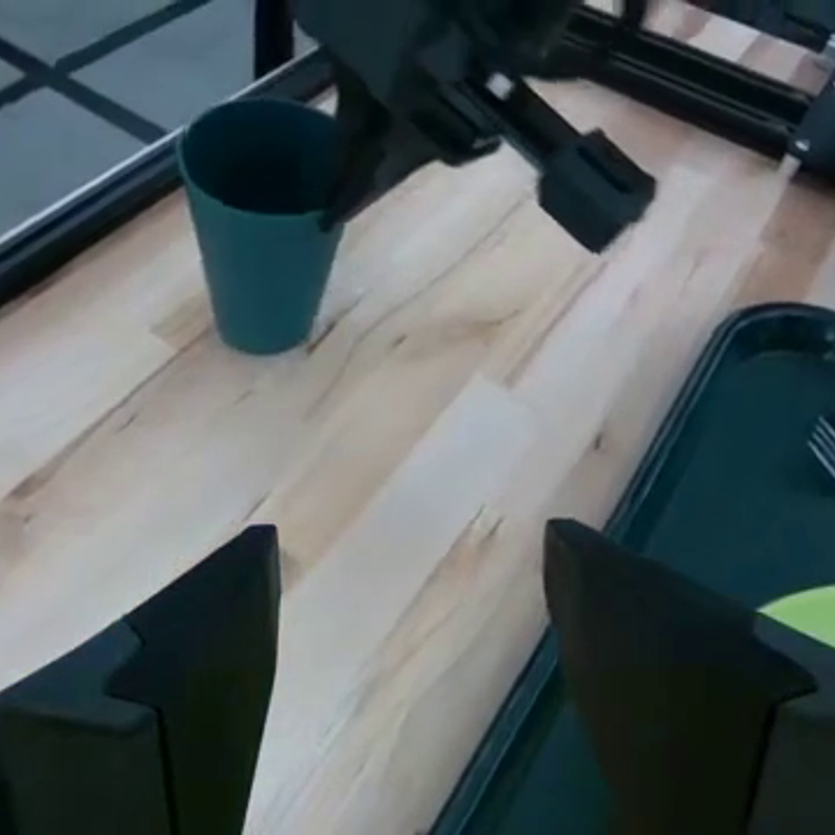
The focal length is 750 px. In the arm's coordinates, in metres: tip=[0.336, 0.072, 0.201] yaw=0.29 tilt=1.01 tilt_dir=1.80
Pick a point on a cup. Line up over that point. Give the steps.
Cup: pixel (267, 223)
Where the gripper would land: (309, 828)
Gap right in the picture ≈ -0.032 m
Gap up in the picture ≈ 0.212 m
Picture right, in the arm's axes = (cos(yaw), sin(yaw)) = (cos(0.29), sin(0.29)) = (0.958, 0.286)
Picture up, in the arm's axes = (-sin(yaw), cos(yaw)) = (-0.286, 0.958)
Move = gap right × picture right + gap up × picture up = -0.032 × (0.958, 0.286) + 0.212 × (-0.286, 0.958) = (-0.091, 0.194) m
Target = tip + move = (0.336, 0.072) + (-0.091, 0.194) = (0.245, 0.266) m
Distance to move = √((-0.091)² + 0.194²) = 0.214 m
Lined up before moving (within 0.02 m)? 0.214 ≥ 0.02, so no
